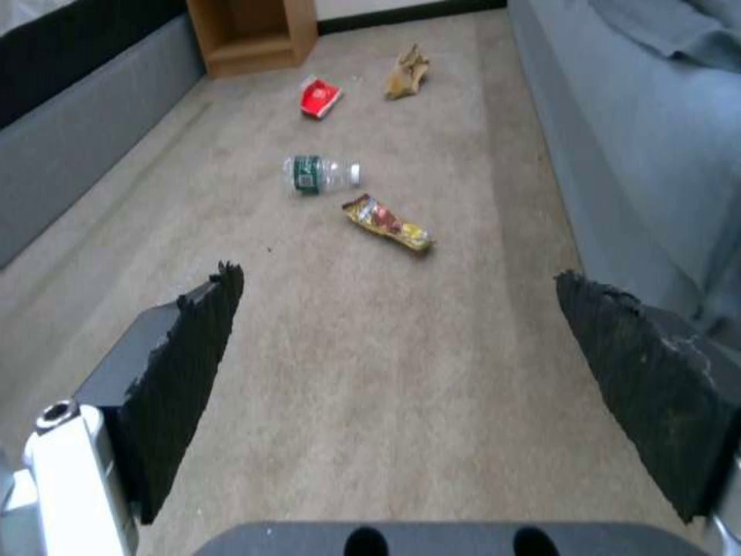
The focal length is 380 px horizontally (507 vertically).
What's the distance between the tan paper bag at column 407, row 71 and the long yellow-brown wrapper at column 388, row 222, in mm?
574 mm
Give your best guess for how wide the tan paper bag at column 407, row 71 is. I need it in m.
0.092 m
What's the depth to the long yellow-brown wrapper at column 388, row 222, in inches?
28.6 in
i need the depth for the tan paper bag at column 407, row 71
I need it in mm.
1139 mm
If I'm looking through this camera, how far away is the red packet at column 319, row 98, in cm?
113.5 cm
